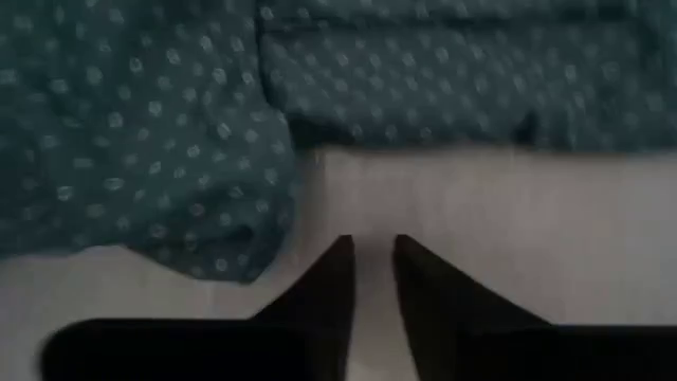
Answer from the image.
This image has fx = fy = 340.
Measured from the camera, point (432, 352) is 8 cm away.
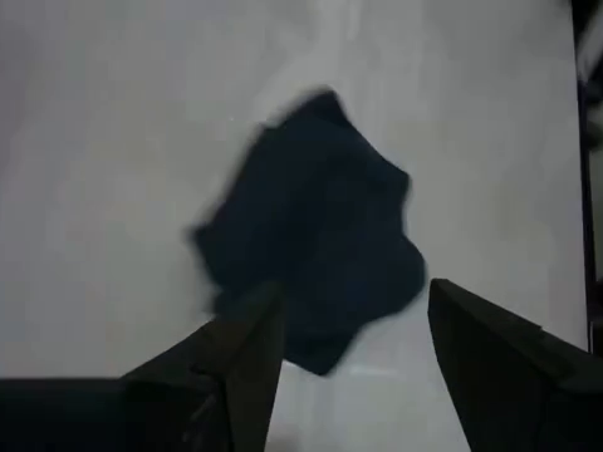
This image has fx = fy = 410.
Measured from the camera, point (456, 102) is 42 cm away.
